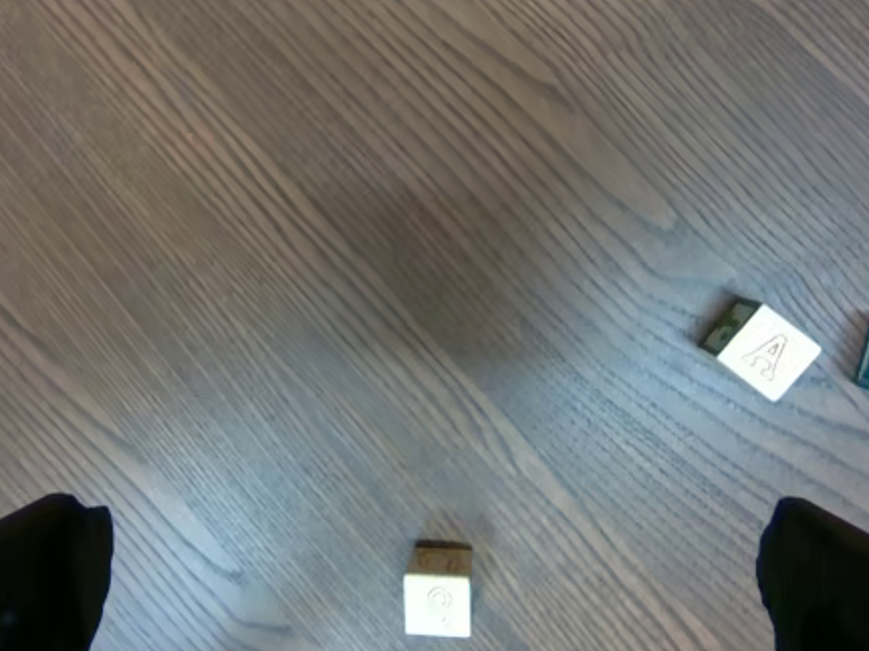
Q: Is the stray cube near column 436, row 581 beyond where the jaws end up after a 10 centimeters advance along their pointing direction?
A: Yes
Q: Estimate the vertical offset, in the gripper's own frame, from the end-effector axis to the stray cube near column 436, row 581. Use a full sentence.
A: For the arm to point straight at the stray cube near column 436, row 581, its up/down shift in the end effector's frame is 17.6 centimeters down.
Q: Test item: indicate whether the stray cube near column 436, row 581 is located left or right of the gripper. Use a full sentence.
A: Aligning the TCP with the stray cube near column 436, row 581 requires a shift to the right.
